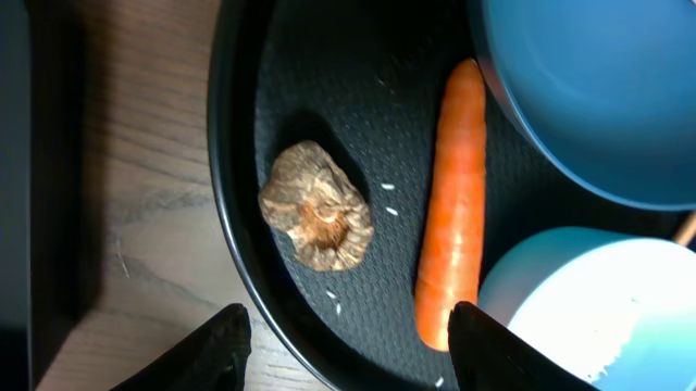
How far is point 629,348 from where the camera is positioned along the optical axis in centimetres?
20.6

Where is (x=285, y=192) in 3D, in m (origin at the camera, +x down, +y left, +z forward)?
(-0.002, 0.027, 0.145)

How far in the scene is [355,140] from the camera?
169mm

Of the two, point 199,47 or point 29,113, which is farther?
point 199,47

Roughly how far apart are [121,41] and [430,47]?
13.4 cm

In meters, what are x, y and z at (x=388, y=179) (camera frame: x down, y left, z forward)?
(-0.008, -0.019, 0.177)

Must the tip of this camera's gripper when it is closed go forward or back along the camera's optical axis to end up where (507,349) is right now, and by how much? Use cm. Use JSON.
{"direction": "back", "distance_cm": 2.6}

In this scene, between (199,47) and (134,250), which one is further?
(134,250)

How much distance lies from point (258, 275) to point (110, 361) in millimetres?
103

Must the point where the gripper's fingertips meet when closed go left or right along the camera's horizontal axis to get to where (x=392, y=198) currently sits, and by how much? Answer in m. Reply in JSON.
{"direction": "right", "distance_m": 0.022}

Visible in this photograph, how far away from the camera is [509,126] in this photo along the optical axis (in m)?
0.18

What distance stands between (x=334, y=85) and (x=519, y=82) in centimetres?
8.7

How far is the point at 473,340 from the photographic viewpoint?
8.0 centimetres

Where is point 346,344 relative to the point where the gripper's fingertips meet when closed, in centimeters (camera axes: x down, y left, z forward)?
(5.1, 0.2, 10.5)

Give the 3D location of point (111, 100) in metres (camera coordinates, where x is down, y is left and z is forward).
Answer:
(-0.042, 0.104, 0.152)

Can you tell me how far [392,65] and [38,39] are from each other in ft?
0.43

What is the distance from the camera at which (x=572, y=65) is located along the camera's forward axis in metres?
0.17

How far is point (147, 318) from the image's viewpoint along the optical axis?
0.18 metres

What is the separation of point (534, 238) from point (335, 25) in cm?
14.9

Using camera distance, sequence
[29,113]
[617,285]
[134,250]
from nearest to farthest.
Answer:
[29,113] < [134,250] < [617,285]

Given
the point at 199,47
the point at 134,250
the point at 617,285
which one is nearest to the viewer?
the point at 199,47

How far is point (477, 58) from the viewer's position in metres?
0.15

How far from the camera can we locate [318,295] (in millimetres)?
189

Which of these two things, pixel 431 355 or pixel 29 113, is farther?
pixel 431 355

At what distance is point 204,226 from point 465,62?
5.73 inches

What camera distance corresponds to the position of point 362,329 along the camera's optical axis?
0.20 metres

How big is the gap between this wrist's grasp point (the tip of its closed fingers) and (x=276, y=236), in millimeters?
90
